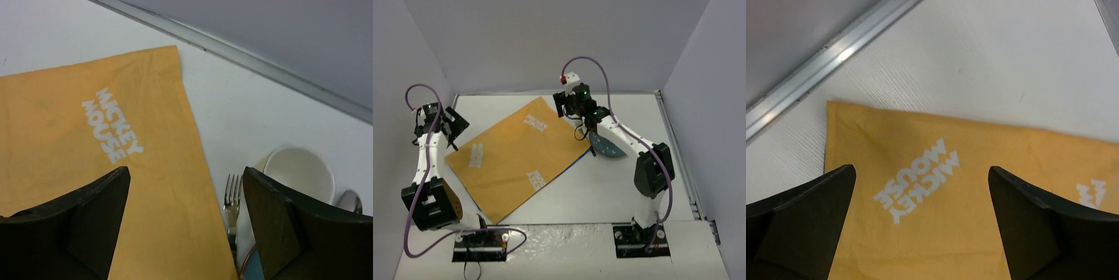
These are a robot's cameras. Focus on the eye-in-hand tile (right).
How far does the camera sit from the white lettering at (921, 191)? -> 325mm.
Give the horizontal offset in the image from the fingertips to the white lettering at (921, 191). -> Left: 7mm.
